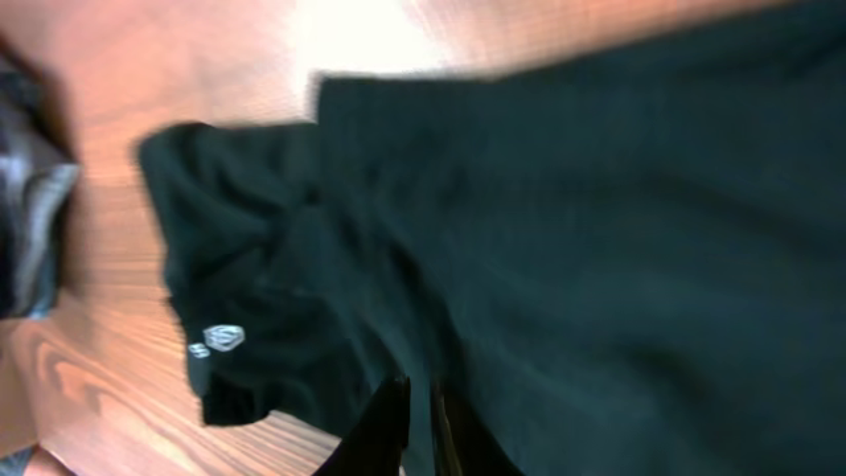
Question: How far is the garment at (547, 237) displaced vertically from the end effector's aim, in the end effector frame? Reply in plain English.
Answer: In the wrist view, the vertical jog that puts the tool tip in line with the garment at (547, 237) is 6 millimetres up.

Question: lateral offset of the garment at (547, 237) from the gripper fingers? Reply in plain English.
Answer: To be in line with the garment at (547, 237), the fingertips should slide 47 millimetres to the right.

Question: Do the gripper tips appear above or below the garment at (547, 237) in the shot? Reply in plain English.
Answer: In the shot, the gripper tips are below the garment at (547, 237).

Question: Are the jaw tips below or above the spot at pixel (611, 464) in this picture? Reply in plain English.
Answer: In the picture, the jaw tips are above the spot at pixel (611, 464).

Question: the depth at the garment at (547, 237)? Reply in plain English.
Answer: From the lens, the garment at (547, 237) is about 156 millimetres away.

